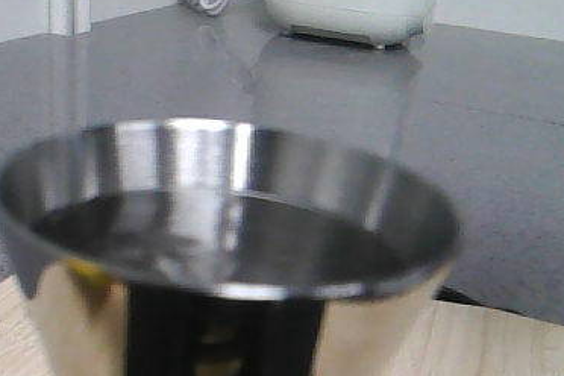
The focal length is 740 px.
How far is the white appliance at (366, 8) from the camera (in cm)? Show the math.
Actual span ≈ 20.3 cm
Endpoints: (266, 8), (432, 8)
Span in the image = 432 - 266 = 166 px
Distance = focal length · actual span / span in the image = 740 · 20.3 / 166 = 90.5 cm
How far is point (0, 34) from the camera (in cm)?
78.0
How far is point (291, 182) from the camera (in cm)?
10.3
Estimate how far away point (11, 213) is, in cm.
8.0
